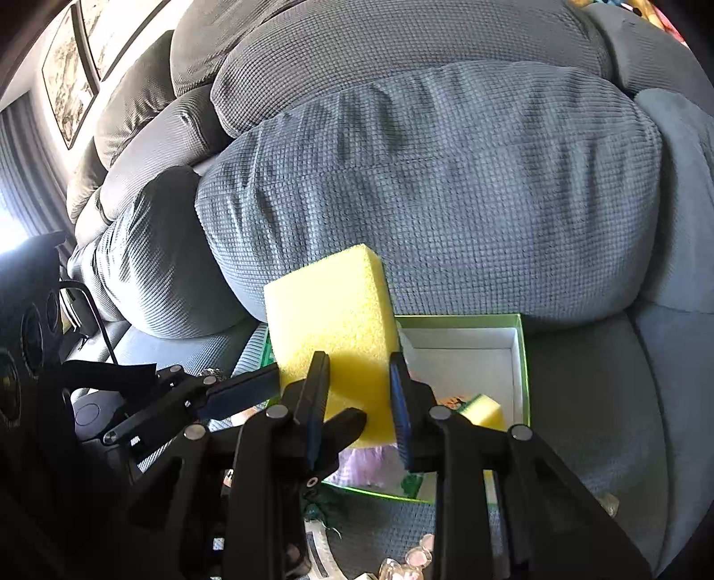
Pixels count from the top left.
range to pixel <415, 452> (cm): 7
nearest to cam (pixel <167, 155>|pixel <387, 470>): pixel <387, 470>
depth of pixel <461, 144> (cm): 23
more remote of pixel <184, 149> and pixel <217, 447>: pixel <184, 149>
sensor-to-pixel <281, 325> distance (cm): 14
